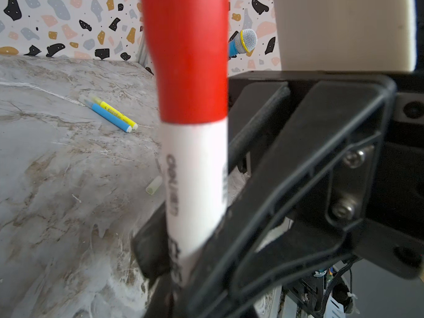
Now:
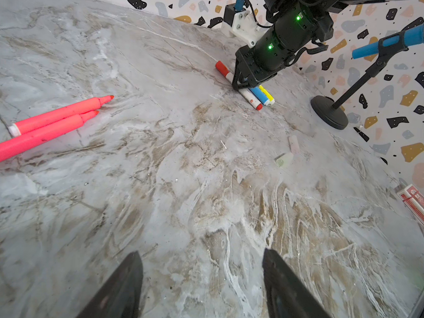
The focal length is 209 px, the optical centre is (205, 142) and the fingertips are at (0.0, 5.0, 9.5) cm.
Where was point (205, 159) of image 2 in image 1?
[49, 229]
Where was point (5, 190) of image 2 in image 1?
out of view
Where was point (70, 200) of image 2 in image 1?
out of view
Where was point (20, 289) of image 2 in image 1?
out of view
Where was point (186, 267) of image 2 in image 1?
out of view
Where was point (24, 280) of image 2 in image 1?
out of view
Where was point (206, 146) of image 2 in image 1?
[51, 211]
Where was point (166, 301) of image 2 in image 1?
out of view
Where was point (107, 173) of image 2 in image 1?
out of view
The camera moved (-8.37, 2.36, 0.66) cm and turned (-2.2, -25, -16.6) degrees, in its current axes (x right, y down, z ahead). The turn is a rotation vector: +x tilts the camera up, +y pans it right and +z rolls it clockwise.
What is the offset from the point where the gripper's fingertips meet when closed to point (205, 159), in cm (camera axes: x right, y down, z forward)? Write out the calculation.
Same point in image 1: (49, 229)
Lens distortion: small
With the camera's turn undone = (49, 229) rotated by (2.2, 25, 16.6) degrees = (149, 177)
Parallax in x = 149 - 205 = -56 px
Pixels from centre = 149 - 205 = -56 px
Depth = (focal length * move right - pixels from centre * move ahead) / parallax = (209 * (-8.37) - (-56) * 0.66) / (-56) = (-1749.33 - (-36.96)) / (-56) = -1712.37 / (-56) = 30.6 cm
Right of the camera: about 0.0 cm
Down from the camera: about 2.2 cm
Offset = (right, down, depth) - fingertips = (0.0, 2.2, 30.6) - (0.0, 5.0, 9.5) = (0.0, -2.8, 21.1) cm
If I closed now, would that point be between the fingertips? no
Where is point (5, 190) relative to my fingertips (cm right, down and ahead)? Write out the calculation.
Same point in image 1: out of view, so can't triangulate
Estimated depth: about 19.3 cm
Right of the camera: about -18.5 cm
Down from the camera: about 4.1 cm
Offset = (right, down, depth) - fingertips = (-18.5, 4.1, 19.3) - (0.0, 5.0, 9.5) = (-18.5, -0.9, 9.8) cm
If I closed now, would that point be between the fingertips? no
